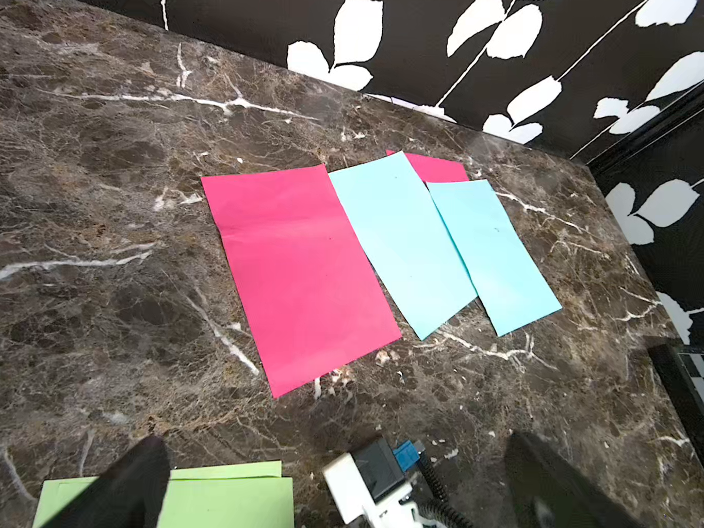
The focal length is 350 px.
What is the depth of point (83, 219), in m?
0.284
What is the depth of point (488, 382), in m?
0.381
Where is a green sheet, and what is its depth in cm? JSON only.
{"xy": [226, 516], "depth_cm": 23.5}
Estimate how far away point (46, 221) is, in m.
0.271
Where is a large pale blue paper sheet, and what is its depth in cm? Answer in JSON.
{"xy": [384, 197], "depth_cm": 44.7}
